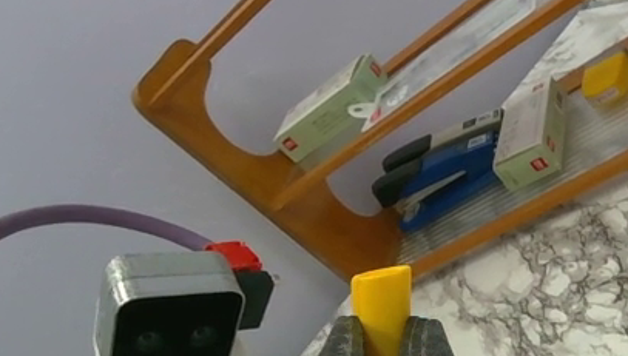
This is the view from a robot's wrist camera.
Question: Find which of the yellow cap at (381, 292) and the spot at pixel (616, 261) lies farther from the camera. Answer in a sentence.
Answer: Of the yellow cap at (381, 292) and the spot at pixel (616, 261), the more distant from the viewpoint is the spot at pixel (616, 261).

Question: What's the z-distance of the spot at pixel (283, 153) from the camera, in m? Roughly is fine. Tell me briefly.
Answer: The spot at pixel (283, 153) sits 0.67 m from the camera.

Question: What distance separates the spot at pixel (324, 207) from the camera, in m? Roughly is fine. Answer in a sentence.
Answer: The spot at pixel (324, 207) is at a depth of 0.67 m.

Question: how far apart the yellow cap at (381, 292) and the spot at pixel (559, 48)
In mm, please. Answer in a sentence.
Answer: A string stretched from the yellow cap at (381, 292) to the spot at pixel (559, 48) would measure 727 mm.

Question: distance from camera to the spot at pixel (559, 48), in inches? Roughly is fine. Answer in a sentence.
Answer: Looking through the camera, the spot at pixel (559, 48) is about 31 in away.

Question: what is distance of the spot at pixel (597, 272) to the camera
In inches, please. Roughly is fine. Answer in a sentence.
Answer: The distance from the camera to the spot at pixel (597, 272) is 18 in.

